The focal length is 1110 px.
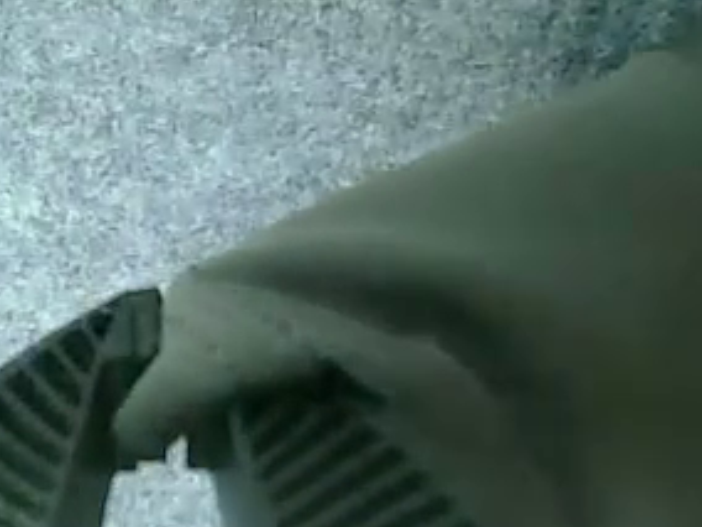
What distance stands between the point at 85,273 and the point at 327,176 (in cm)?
5.9

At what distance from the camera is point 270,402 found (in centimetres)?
11.3

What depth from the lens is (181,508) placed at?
252 mm

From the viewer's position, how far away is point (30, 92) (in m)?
0.243

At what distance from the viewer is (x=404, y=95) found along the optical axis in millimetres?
235

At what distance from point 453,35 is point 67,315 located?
0.344ft

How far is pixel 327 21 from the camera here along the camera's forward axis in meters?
0.234

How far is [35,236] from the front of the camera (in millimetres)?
247

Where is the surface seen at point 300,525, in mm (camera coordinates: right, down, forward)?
(-4, 22, 98)

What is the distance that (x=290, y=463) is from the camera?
0.105 metres

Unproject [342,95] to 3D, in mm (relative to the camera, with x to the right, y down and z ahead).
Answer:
(-2, -36, 236)

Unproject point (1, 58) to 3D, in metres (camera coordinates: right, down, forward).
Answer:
(-0.079, -0.046, 0.243)

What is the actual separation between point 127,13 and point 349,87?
0.052m

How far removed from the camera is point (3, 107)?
0.801 ft

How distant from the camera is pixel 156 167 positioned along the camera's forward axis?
0.242 m
